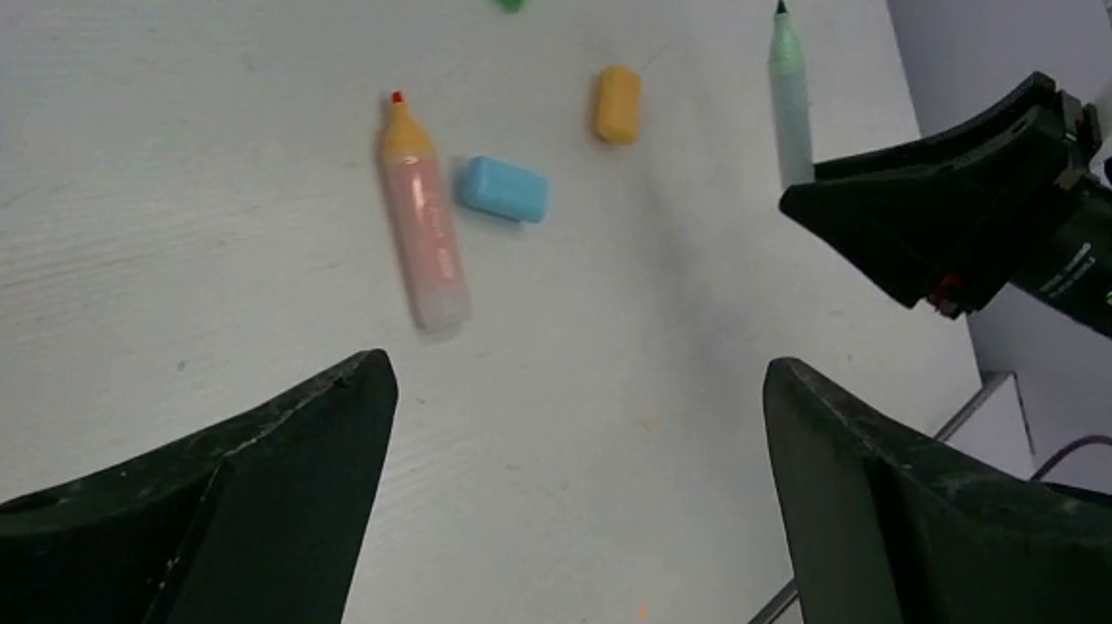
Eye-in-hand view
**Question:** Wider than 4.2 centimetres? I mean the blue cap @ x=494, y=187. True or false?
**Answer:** False.

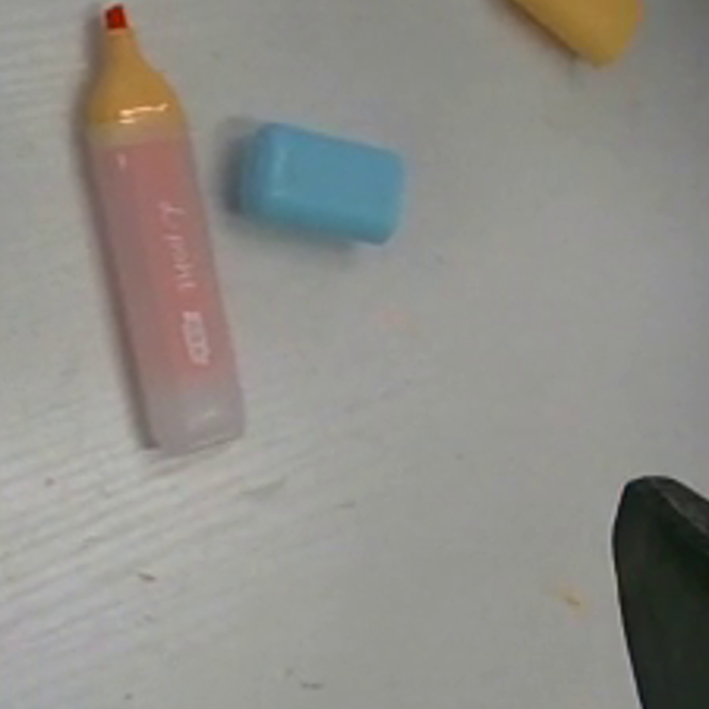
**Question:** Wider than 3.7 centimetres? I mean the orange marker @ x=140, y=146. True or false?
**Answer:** False.

